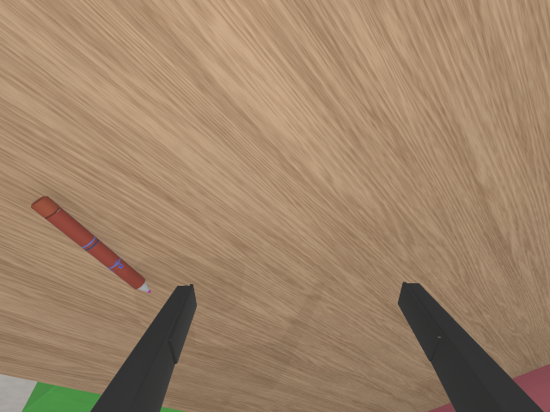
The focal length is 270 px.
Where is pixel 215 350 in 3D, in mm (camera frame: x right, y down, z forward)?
(-62, 151, 281)

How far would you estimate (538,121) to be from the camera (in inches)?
6.71

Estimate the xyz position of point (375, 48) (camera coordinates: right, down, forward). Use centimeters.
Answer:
(5.0, -7.8, 13.4)

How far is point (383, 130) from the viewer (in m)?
0.160

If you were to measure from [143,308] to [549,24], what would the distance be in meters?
0.322

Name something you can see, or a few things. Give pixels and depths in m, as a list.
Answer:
- pen (88, 242): 0.169 m

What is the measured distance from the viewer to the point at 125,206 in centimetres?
16.7

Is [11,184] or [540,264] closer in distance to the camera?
[11,184]

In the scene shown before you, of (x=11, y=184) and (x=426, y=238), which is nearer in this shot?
(x=11, y=184)

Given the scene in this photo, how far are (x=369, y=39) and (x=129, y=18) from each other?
10.9 cm

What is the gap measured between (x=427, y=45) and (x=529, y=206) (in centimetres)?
17.1

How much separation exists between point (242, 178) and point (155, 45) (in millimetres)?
79

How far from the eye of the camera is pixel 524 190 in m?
0.204

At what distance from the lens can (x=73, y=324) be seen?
0.743 ft

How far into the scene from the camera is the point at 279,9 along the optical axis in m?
0.119

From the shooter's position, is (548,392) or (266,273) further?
(548,392)

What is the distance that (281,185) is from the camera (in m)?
0.173

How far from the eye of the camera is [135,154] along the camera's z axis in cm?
14.9
